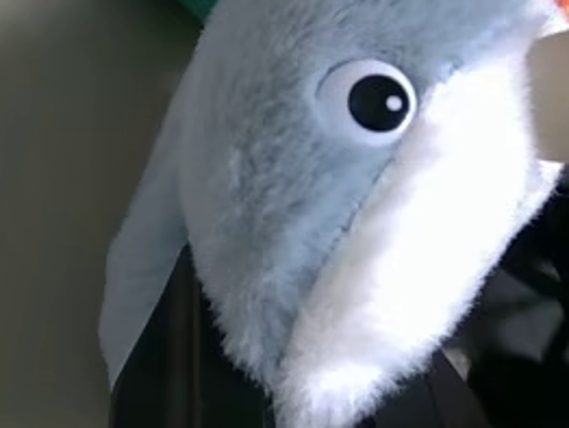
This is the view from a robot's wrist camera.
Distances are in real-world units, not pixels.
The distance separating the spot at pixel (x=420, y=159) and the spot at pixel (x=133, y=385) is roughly 3.7 cm.
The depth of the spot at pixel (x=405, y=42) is 9.2 cm.
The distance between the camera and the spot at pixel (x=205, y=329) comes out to 9.6 cm.
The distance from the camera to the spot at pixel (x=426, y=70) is 9.1 cm.
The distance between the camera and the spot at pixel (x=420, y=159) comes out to 9.0 cm.
